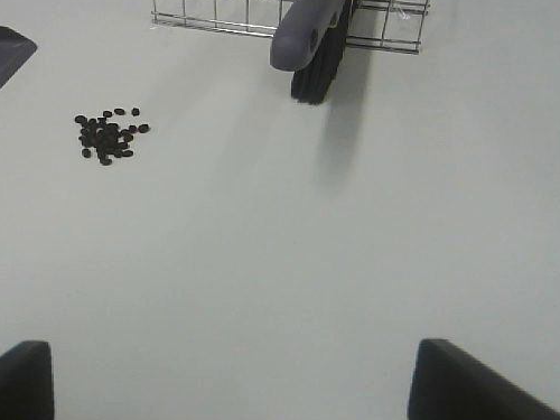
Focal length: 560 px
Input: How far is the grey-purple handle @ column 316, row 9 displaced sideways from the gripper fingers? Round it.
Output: 7 cm to the right
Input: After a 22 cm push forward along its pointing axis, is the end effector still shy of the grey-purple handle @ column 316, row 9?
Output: yes
